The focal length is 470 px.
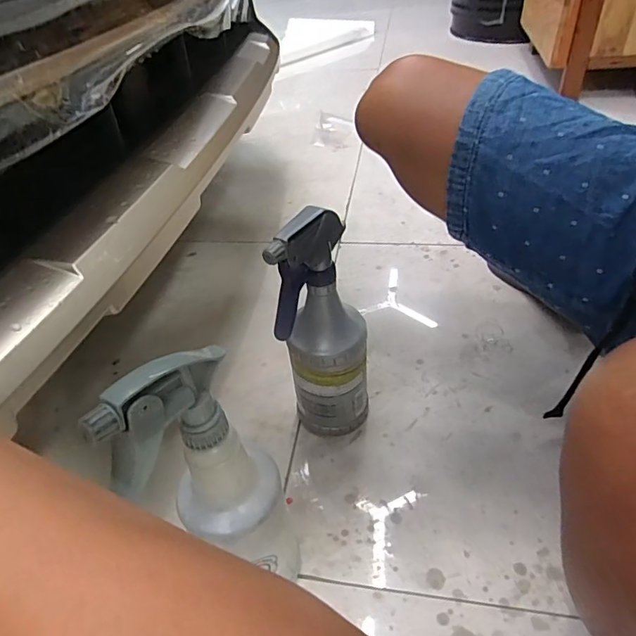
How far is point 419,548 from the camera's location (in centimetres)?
48.4

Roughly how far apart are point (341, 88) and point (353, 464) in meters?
1.661

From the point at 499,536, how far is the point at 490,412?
0.517 feet

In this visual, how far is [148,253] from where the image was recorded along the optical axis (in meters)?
0.425

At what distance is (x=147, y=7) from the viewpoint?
46.7 cm

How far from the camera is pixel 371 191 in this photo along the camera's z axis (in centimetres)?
108.4

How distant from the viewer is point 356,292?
806mm

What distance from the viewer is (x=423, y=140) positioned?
0.455 meters

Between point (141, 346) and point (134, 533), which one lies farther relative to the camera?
point (141, 346)

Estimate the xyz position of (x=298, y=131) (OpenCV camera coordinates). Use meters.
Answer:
(-0.060, -0.577, 1.451)

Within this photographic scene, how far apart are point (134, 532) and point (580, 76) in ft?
5.539

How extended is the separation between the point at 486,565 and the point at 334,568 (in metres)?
0.151

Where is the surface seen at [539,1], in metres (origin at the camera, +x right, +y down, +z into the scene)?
(0.725, -1.036, 1.536)

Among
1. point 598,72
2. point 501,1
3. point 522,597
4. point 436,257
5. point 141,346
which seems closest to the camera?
point 522,597

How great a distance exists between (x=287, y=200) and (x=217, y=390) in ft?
1.907

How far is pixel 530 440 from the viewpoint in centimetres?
56.8

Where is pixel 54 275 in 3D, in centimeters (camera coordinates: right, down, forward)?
(-20.1, -3.3, 35.9)

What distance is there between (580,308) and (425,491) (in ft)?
0.839

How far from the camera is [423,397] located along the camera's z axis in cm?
62.7

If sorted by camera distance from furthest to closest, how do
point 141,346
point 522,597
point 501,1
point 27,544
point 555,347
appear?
point 501,1 > point 141,346 > point 555,347 > point 522,597 > point 27,544

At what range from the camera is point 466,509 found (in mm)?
511

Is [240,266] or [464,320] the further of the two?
[240,266]

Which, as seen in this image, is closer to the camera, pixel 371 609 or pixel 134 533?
pixel 134 533
